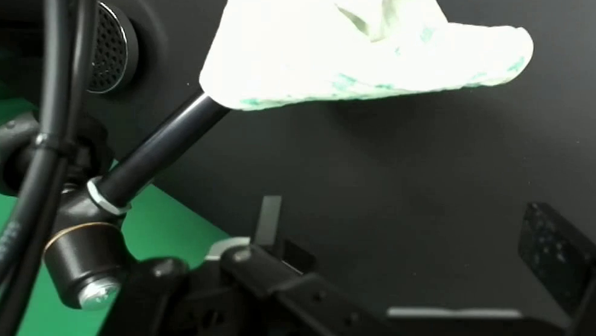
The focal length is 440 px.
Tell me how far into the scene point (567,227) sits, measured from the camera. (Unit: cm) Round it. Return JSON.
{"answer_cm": 13}

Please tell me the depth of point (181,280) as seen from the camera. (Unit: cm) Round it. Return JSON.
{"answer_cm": 11}

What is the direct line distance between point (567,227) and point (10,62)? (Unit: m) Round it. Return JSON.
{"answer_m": 0.60}

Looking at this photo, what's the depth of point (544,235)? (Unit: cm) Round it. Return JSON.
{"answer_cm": 14}

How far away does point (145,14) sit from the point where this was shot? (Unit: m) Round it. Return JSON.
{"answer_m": 0.46}

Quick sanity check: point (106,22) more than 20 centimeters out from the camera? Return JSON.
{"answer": true}

